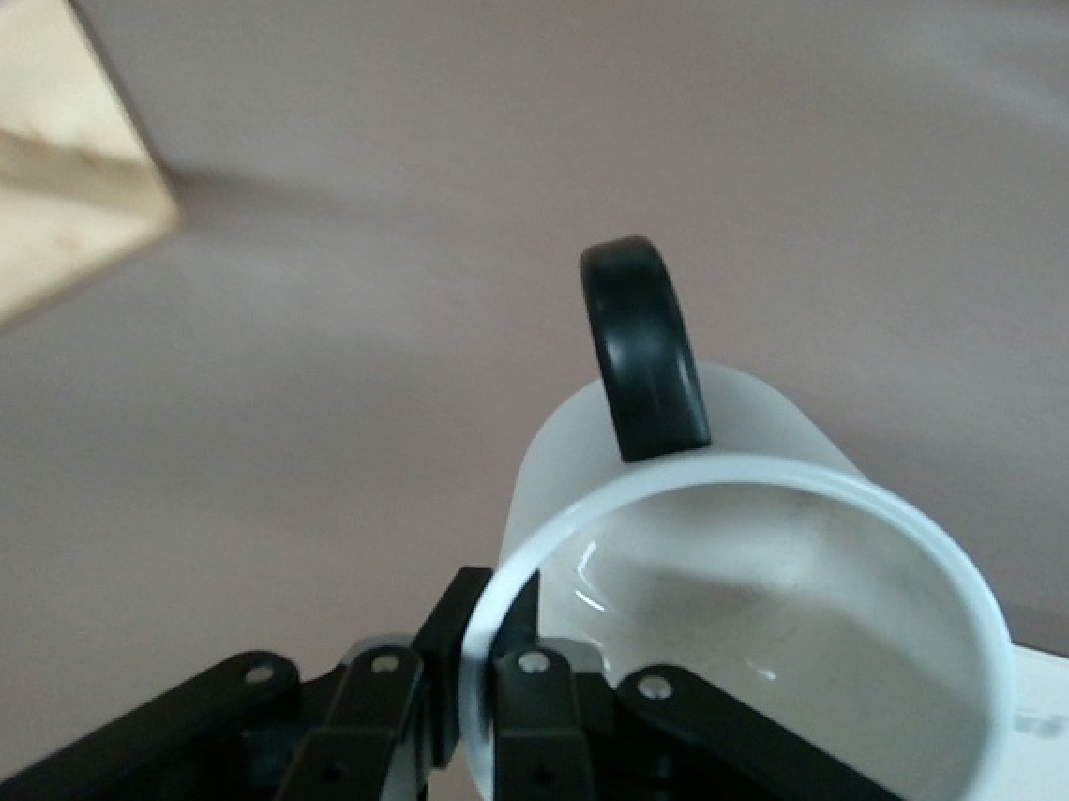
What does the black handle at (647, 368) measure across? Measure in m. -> Roughly 0.014 metres
